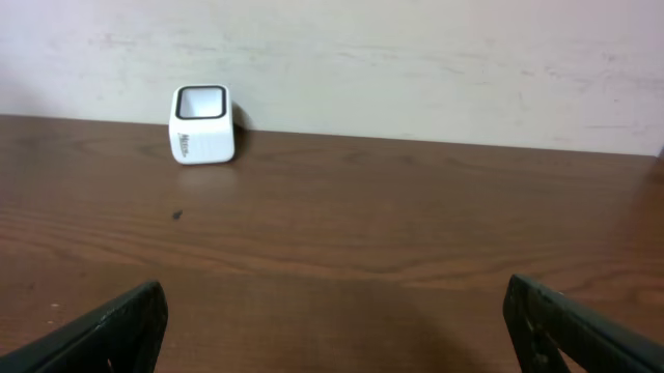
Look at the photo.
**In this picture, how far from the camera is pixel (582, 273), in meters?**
Roughly 0.340 m.

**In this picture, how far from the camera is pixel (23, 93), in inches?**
Estimated at 24.1 in.

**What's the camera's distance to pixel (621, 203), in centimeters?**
It's 45.9 cm away.

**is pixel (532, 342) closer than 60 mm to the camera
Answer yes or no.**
no

